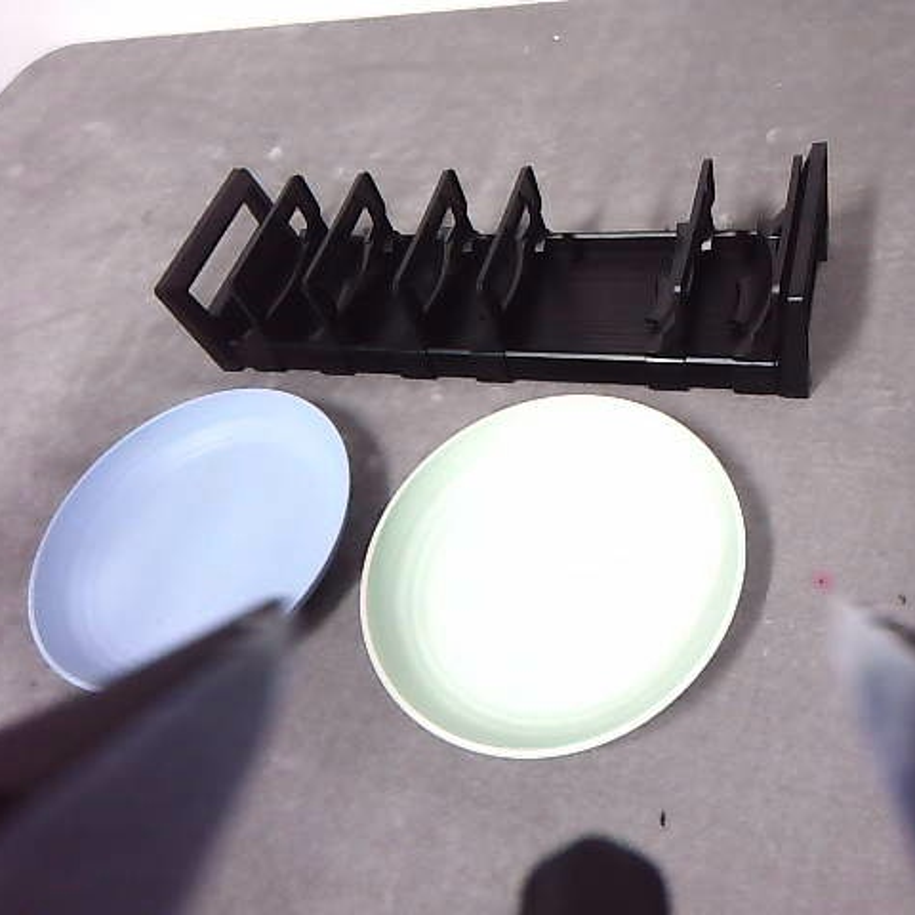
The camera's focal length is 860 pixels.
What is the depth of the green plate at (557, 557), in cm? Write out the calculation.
Actual size ≈ 20.1 cm
Edge pixels: (412, 717), (695, 434)
Size in the image = √((695 − 412)² + (717 − 434)²) = 400 px
Depth = focal length × actual size ÷ size in the image = 860 × 20.1 ÷ 400 = 43.2 cm
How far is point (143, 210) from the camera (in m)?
0.745
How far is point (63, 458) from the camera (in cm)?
59.7
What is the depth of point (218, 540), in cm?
52.0
